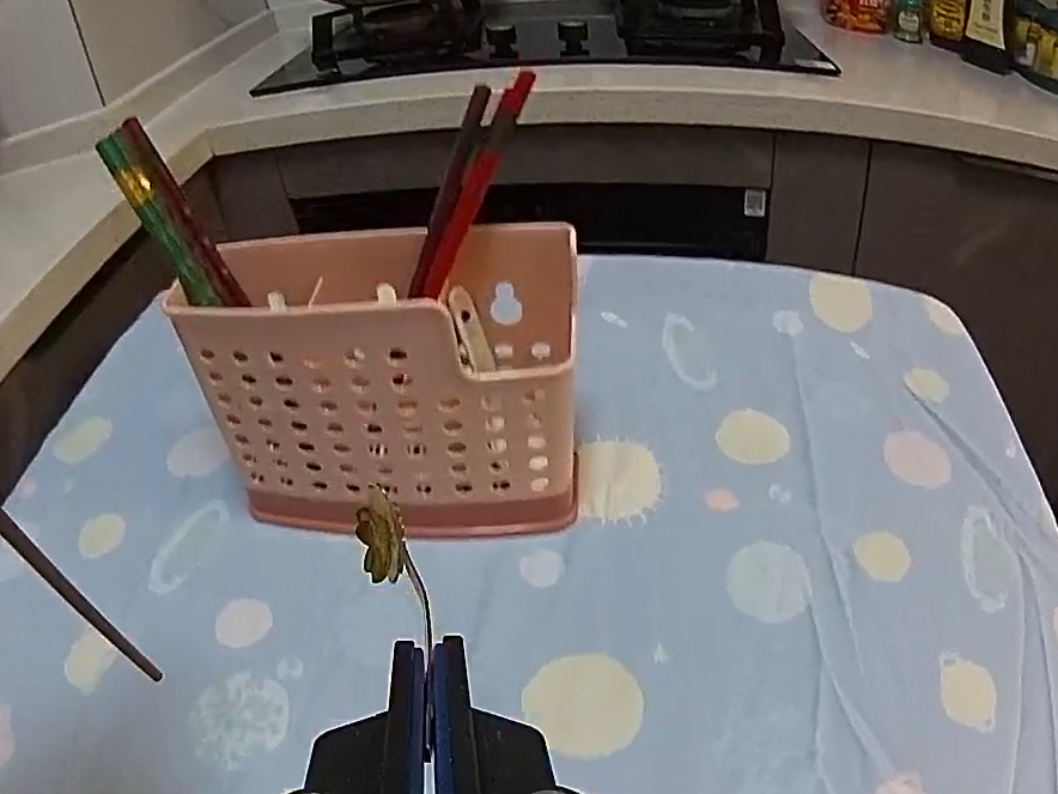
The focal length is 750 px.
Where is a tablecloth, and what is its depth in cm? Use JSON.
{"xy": [786, 588], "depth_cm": 33.5}
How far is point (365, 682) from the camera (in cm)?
33.8
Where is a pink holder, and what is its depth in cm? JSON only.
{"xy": [379, 397], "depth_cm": 32.9}
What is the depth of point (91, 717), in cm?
33.8
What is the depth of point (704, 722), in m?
0.30
